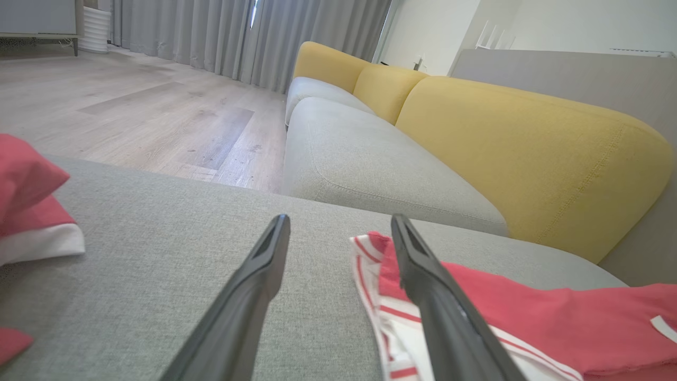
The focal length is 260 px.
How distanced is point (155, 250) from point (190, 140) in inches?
50.08

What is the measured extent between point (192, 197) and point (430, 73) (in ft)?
6.648

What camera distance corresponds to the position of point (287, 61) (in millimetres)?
3119

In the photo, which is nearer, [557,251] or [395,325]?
[395,325]

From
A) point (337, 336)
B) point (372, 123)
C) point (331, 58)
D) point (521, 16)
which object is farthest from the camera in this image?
point (331, 58)

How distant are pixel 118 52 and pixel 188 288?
11.566ft

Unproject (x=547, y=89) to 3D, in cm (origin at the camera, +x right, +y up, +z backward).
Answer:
(85.5, 46.2, -102.1)

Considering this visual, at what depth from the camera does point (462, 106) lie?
1.020m

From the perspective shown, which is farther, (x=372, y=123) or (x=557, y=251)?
(x=372, y=123)

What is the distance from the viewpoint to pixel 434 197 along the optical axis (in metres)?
0.597

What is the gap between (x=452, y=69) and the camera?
64.91 inches

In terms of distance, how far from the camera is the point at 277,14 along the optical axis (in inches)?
113.09

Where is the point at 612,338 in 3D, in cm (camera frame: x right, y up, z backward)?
(27.2, -13.5, -23.8)

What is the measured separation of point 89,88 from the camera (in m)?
1.432

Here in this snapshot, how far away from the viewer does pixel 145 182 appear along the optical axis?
272mm

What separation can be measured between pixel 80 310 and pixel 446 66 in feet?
6.664

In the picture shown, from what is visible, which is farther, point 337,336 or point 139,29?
point 139,29

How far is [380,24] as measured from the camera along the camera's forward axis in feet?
10.097

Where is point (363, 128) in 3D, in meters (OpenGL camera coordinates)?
(0.093, 0.268, -0.940)

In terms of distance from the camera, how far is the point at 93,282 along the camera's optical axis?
0.497 feet

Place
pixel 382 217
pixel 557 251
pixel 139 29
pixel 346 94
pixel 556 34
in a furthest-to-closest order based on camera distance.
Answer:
pixel 139 29, pixel 346 94, pixel 556 34, pixel 557 251, pixel 382 217

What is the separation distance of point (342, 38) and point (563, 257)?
3.373 meters

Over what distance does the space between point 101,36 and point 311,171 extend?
2926 mm
